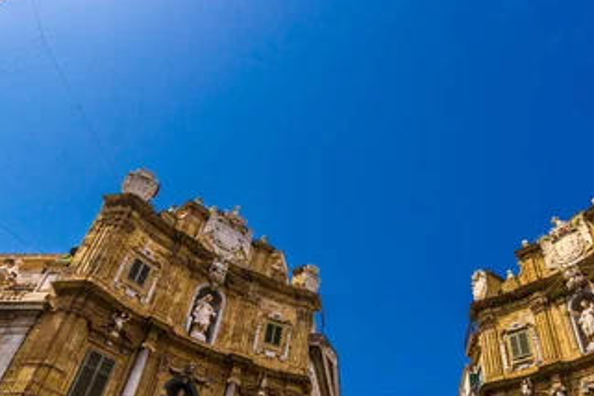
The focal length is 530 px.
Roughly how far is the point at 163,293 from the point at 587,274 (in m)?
18.3

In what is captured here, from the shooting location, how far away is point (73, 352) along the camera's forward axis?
62.8 feet

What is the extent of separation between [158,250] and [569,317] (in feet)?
59.3

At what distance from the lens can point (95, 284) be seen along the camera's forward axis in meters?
20.3

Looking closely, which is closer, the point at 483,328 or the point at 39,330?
the point at 39,330

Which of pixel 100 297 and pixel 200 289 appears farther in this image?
pixel 200 289

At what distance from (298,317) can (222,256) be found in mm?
4696

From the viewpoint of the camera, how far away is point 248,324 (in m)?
24.3

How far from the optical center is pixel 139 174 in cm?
2532

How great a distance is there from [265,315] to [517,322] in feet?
38.5

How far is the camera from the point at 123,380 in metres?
20.0

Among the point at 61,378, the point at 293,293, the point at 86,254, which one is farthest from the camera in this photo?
the point at 293,293

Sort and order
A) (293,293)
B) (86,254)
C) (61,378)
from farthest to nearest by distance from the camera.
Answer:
(293,293) > (86,254) > (61,378)

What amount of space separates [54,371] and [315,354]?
1317cm

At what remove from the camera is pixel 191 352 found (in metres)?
21.9

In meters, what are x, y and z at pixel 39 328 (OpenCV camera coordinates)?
(-8.80, 4.63, 19.60)

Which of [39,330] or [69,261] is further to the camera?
[69,261]

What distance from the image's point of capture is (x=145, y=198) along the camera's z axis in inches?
970

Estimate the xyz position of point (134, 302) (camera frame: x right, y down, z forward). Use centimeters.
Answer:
(-626, 420, 2166)

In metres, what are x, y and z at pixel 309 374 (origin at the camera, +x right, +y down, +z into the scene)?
(0.69, 8.49, 24.80)

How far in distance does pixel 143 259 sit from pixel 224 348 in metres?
5.06

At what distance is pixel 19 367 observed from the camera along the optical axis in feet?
60.3

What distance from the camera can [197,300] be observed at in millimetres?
24026
